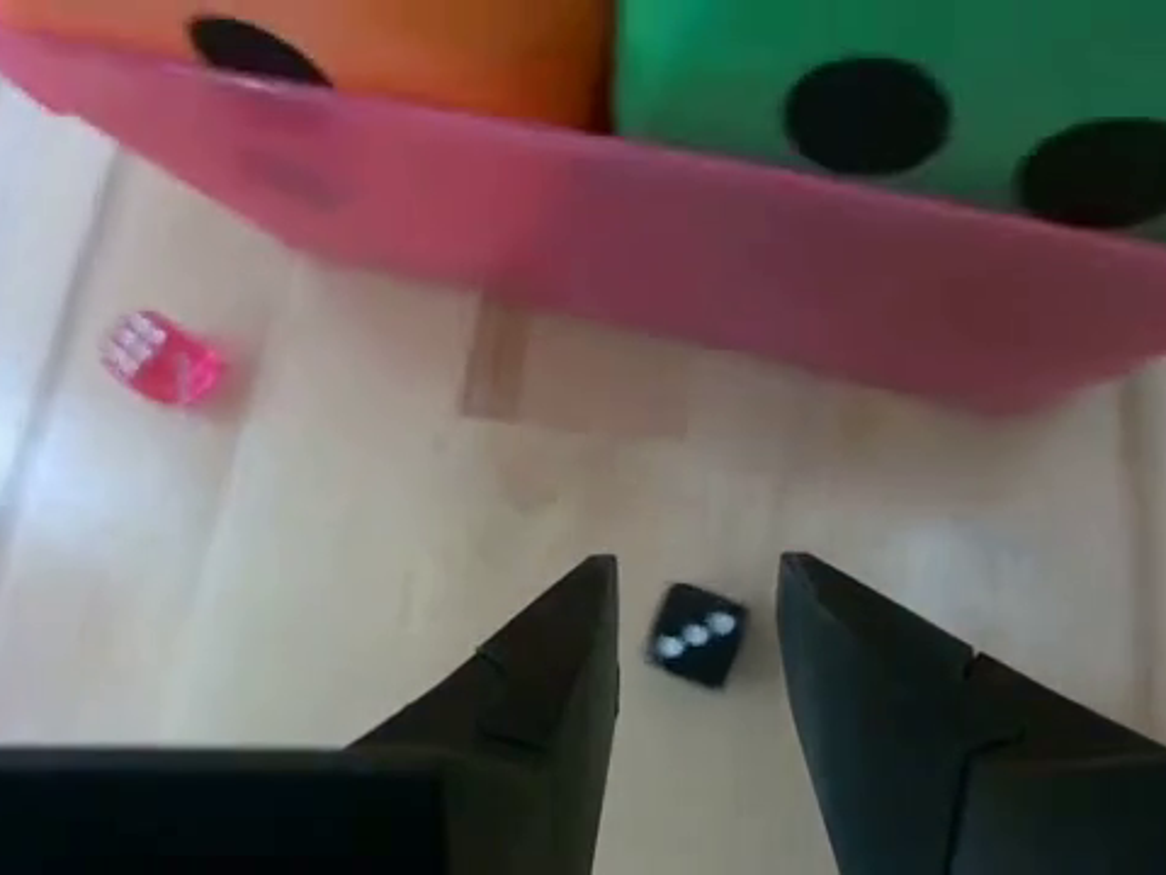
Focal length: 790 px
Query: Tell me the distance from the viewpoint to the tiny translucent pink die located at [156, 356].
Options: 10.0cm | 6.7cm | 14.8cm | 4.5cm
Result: 14.8cm
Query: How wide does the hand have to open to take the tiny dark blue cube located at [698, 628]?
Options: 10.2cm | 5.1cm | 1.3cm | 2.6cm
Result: 1.3cm
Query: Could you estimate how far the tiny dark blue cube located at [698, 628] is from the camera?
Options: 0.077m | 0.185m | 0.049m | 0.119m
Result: 0.119m
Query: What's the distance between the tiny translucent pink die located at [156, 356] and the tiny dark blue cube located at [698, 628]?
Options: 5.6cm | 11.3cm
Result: 11.3cm
